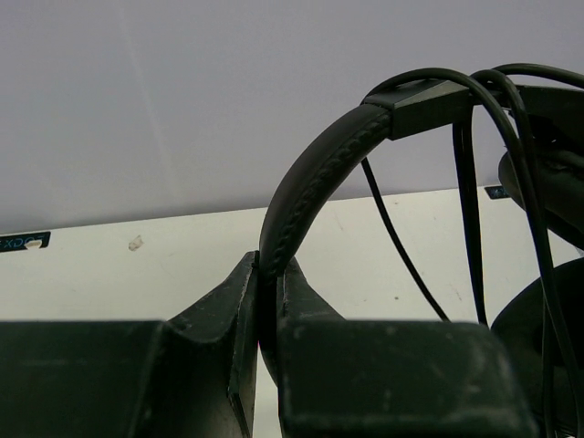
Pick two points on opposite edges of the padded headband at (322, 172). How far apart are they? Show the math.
True span ~ 5.9 cm
Opposite edges: (261, 252), (374, 106)
Span in the image = sqrt((374 - 261)**2 + (252 - 106)**2) = 185 px
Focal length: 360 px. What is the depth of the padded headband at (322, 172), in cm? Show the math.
Depth = focal length * true span / span in the image = 360 * 5.9 / 185 = 11.5 cm
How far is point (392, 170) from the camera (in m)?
0.684
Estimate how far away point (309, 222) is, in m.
0.116
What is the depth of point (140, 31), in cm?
40.7
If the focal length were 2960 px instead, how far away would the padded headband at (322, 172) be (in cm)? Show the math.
Depth = focal length * true span / span in the image = 2960 * 5.9 / 185 = 94.4 cm
